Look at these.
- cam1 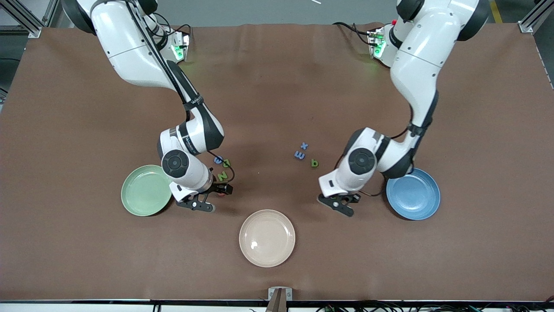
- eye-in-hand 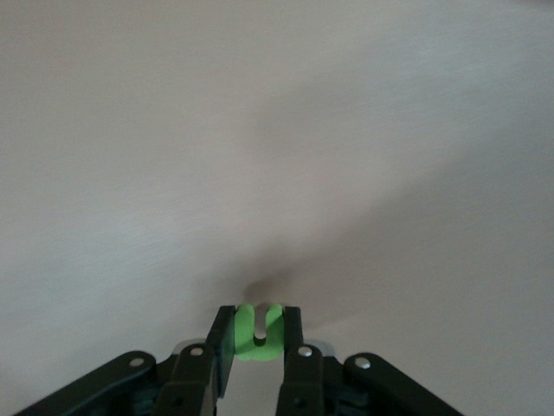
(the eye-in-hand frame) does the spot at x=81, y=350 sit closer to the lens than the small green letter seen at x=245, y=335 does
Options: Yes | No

No

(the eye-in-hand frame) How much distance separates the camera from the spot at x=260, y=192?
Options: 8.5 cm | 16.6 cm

16.6 cm

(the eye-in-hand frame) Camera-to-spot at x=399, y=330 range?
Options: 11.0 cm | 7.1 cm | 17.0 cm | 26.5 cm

17.0 cm

